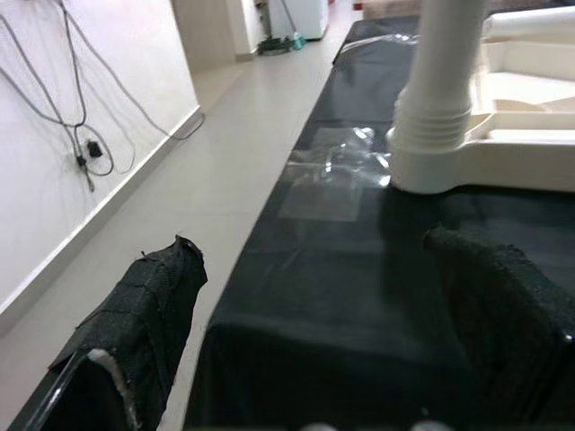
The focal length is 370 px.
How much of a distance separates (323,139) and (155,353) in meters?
0.297

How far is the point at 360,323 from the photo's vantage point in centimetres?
17.4

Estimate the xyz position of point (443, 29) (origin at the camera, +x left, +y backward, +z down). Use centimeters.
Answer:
(-8.6, -20.2, -10.4)

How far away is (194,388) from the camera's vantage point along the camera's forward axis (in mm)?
188

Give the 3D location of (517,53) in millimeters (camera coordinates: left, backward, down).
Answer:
(-246, -388, -174)

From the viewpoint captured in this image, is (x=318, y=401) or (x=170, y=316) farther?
(x=318, y=401)

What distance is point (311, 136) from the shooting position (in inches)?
14.01

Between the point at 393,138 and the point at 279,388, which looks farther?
the point at 393,138

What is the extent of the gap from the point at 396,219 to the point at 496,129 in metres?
0.118

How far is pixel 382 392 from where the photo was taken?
0.160 meters

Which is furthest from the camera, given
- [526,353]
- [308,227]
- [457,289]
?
[308,227]

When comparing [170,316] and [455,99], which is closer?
[170,316]

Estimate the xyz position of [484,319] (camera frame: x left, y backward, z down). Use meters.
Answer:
(-0.041, -0.077, 0.022)

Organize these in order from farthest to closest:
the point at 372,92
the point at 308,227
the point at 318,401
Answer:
the point at 372,92
the point at 308,227
the point at 318,401

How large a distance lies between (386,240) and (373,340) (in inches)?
2.88

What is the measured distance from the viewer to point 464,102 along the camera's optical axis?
22.0 cm

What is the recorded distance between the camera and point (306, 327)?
175mm

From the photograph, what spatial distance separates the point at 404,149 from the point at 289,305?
0.439 ft

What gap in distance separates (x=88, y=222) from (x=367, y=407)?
4.963 ft

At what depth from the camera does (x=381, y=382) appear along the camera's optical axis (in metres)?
0.159

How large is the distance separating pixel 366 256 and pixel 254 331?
77 millimetres

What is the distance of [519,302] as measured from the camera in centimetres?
6.6

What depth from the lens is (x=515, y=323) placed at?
68 mm
